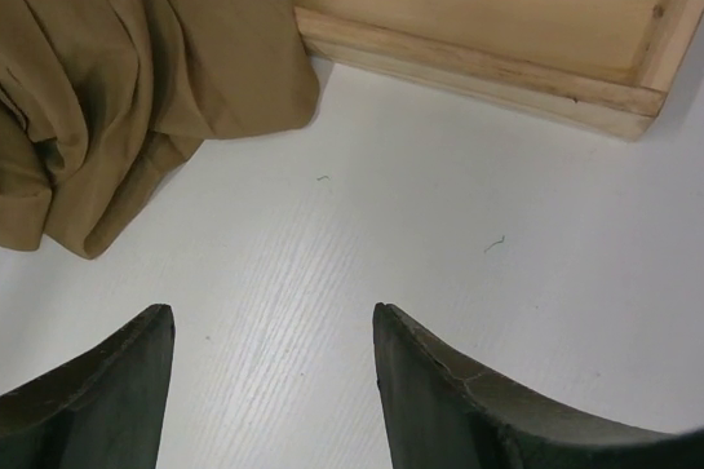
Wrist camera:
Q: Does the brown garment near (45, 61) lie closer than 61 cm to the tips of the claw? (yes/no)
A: Yes.
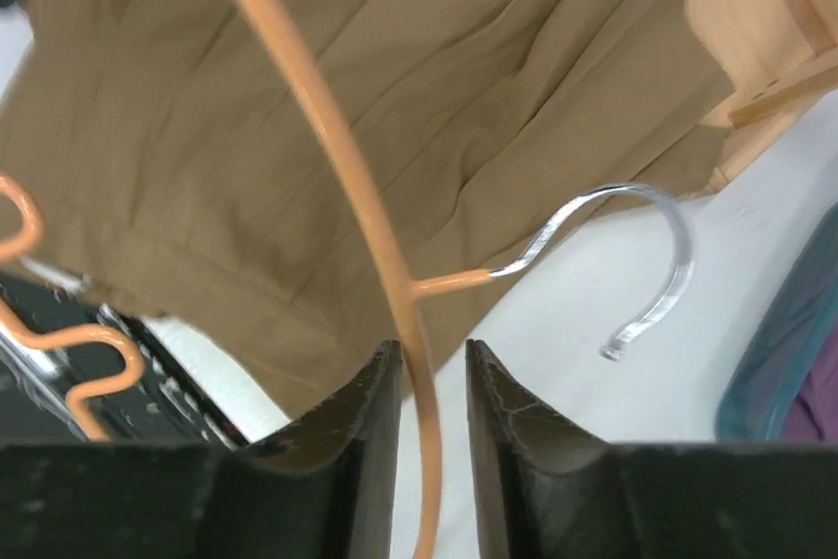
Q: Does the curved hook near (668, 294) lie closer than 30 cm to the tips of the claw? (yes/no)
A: No.
